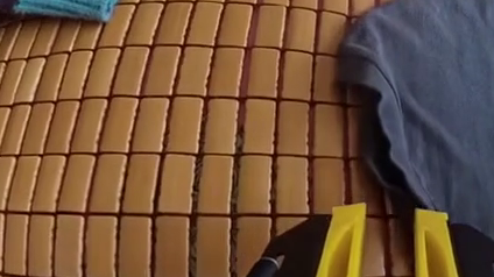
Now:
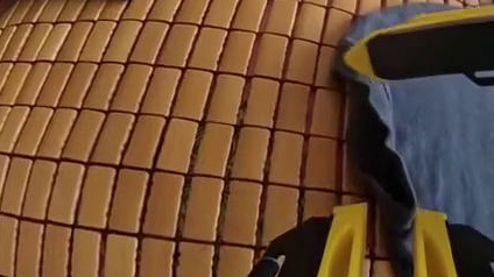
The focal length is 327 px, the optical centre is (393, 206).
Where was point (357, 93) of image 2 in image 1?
[360, 104]
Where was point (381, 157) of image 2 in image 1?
[388, 166]
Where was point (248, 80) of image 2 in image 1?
[242, 103]
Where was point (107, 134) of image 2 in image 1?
[101, 179]
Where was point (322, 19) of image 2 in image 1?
[313, 24]
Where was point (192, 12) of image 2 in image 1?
[173, 30]
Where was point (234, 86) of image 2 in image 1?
[228, 111]
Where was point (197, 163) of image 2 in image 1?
[200, 201]
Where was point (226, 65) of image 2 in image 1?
[216, 88]
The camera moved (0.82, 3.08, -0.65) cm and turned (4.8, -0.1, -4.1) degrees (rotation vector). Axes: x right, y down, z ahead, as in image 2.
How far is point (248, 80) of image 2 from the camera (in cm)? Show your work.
Match in image 1: (242, 103)
Lens distortion: too large to triangulate
Depth ≈ 21.1 cm
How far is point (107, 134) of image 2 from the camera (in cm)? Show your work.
Match in image 1: (101, 179)
Lens distortion: too large to triangulate
Depth ≈ 16.4 cm
